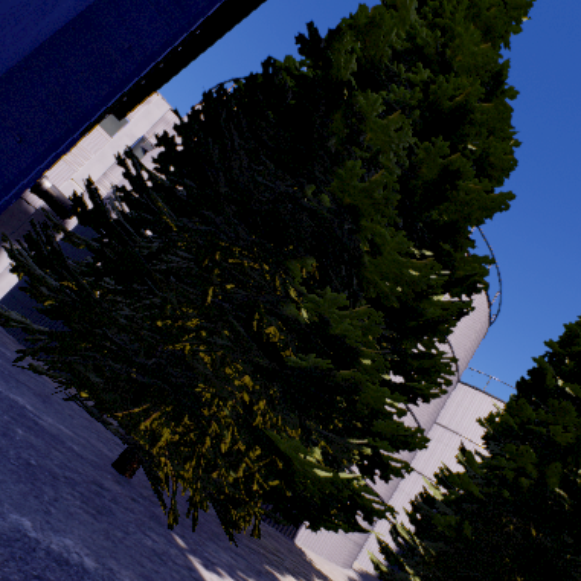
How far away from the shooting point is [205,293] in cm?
707

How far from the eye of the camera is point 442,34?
9.78 metres

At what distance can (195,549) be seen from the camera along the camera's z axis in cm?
642

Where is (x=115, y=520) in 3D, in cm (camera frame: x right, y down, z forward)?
(-186, 249, 537)

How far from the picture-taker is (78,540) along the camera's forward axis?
4216mm

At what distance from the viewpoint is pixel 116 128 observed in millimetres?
30158

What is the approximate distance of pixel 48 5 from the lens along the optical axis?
9.02ft

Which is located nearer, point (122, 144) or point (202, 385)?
point (202, 385)

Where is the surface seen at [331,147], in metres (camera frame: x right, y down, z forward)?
(0.65, -2.13, 7.33)

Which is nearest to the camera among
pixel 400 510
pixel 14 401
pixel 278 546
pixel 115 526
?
pixel 115 526

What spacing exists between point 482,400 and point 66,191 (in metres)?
26.9

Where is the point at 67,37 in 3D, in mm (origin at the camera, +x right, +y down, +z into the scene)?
(-1473, -1692, 3468)

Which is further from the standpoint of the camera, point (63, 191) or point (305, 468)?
point (63, 191)

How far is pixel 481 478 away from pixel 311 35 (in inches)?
507

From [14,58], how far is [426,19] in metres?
9.06

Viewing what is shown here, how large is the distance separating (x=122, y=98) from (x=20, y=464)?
35.1 feet

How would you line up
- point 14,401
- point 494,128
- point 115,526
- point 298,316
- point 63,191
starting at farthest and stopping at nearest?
point 63,191 → point 494,128 → point 14,401 → point 298,316 → point 115,526

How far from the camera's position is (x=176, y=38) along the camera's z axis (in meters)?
3.87

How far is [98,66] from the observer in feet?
11.7

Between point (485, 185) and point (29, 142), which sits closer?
point (29, 142)

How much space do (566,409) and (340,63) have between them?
1153 cm

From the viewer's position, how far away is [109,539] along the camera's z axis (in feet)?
15.5

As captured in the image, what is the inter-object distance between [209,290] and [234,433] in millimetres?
2055
